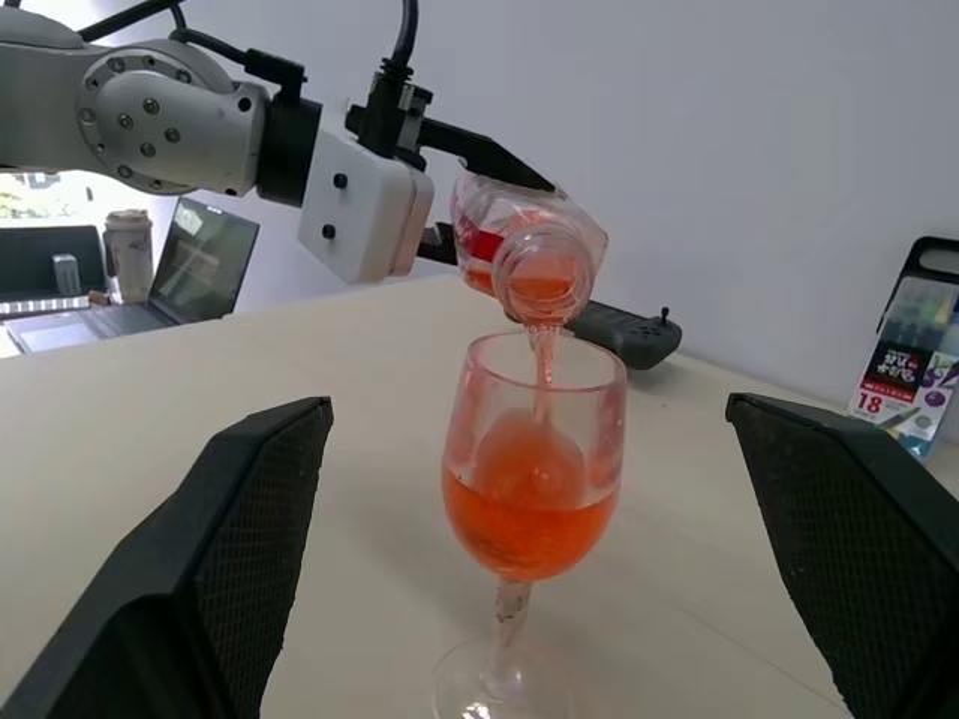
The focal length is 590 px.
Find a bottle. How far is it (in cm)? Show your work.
Position in the image: (531, 250)
Edge pixels: (456, 241), (599, 267)
Size in the image = √((599 − 456)² + (267 − 241)²) = 145 px
Physical size ≈ 6.2 cm
Distance from the camera = focal length × physical size ÷ size in the image = 590 × 6.2 ÷ 145 = 25.2 cm
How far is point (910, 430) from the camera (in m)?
0.491
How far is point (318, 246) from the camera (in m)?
0.234
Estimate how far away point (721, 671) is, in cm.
29.0
